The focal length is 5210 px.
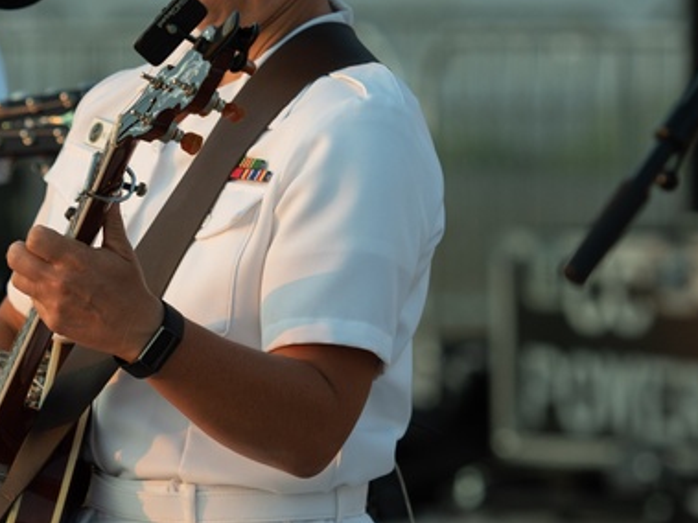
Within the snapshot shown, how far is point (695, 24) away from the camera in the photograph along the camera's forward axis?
61.3ft

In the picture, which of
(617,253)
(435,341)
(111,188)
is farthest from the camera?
(435,341)

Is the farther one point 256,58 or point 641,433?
point 641,433

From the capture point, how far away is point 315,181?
19.0 ft

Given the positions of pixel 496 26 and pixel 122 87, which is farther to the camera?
pixel 496 26

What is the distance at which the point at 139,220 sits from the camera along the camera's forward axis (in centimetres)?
616

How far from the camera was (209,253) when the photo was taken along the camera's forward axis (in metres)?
5.94

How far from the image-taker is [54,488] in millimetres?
6109

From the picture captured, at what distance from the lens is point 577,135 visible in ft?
75.6

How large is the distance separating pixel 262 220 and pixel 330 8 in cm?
46

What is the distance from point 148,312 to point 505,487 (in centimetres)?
1407

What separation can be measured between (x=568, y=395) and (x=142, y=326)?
12.7 meters

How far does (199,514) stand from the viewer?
19.6 ft

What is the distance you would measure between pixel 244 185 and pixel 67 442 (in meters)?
0.41

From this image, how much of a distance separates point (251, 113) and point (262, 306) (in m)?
0.27

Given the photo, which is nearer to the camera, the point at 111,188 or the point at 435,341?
the point at 111,188

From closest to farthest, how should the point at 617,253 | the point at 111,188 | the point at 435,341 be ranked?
the point at 111,188
the point at 617,253
the point at 435,341

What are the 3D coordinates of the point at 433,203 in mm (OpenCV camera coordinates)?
(98, -67, 6026)

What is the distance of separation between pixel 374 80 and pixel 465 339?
14.3m

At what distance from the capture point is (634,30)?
76.1 ft

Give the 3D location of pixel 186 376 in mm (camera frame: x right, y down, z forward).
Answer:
(-172, 122, 5525)

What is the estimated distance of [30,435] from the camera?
6.14 metres

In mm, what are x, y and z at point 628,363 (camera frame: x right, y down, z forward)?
(950, 347, 17745)
